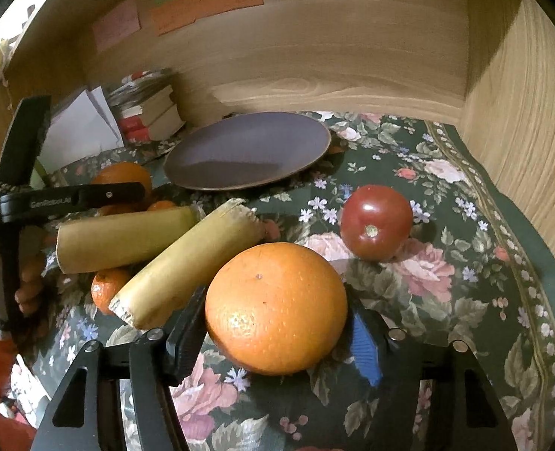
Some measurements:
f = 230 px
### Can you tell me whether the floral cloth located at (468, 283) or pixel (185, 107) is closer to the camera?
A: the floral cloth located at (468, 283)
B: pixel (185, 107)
A: the floral cloth located at (468, 283)

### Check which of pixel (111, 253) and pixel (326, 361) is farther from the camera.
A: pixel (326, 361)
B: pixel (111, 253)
B: pixel (111, 253)

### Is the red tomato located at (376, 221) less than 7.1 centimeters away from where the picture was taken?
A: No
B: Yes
A: No

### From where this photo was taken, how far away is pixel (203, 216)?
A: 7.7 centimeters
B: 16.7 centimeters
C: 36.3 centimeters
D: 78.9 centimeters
B: 16.7 centimeters

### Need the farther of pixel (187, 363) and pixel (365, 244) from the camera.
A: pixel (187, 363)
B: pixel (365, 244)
B: pixel (365, 244)

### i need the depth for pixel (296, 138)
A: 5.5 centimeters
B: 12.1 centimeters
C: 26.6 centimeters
C: 26.6 centimeters

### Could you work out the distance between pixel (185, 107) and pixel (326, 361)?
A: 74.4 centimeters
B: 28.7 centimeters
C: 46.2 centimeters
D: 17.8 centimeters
C: 46.2 centimeters

